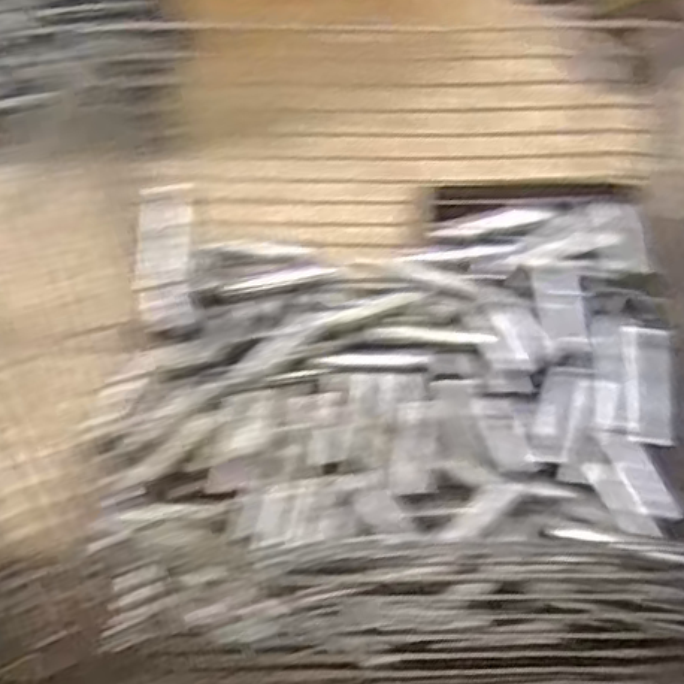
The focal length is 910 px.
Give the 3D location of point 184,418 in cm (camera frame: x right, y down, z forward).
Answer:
(-26.3, 13.2, 161.7)

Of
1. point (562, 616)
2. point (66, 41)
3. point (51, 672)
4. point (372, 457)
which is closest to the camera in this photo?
point (562, 616)

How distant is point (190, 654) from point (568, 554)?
0.585m

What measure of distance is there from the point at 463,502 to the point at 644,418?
321 mm

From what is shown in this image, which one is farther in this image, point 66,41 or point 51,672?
point 66,41

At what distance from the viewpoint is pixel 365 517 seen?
4.929 feet

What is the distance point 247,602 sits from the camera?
4.608 feet

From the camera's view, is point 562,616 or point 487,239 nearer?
point 562,616

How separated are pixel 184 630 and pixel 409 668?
13.39 inches

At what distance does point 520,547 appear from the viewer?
4.152 feet

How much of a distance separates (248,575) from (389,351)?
0.470 metres

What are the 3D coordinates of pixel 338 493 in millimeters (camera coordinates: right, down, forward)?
(-3, 253, 1539)

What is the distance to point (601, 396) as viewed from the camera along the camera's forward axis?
4.688 ft

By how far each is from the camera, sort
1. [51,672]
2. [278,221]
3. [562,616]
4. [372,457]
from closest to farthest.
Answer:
1. [562,616]
2. [51,672]
3. [372,457]
4. [278,221]

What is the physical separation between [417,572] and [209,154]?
2.996 ft

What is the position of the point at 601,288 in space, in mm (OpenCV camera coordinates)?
(425, -87, 1458)

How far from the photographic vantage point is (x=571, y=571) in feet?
4.079

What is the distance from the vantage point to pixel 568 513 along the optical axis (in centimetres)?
138.8

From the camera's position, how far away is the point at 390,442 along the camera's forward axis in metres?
1.543

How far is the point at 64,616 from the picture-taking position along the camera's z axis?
1.368m

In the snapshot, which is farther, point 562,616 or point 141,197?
point 141,197

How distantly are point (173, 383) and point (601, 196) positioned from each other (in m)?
0.815

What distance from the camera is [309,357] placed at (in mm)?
1652
